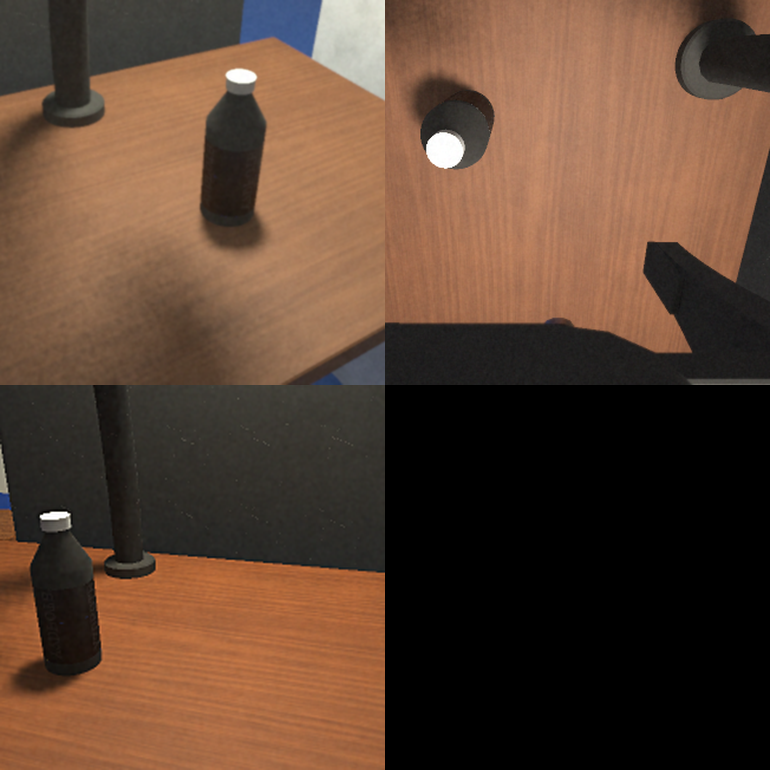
- lens-to-bottle located at (459, 124) distance: 309 millimetres.
- lens-to-pixel (430, 26) distance: 402 millimetres.
- lens-to-pixel (644, 277) distance: 575 millimetres.
- lens-to-pixel (555, 191) distance: 502 millimetres.
- lens-to-pixel (598, 176) distance: 504 millimetres.
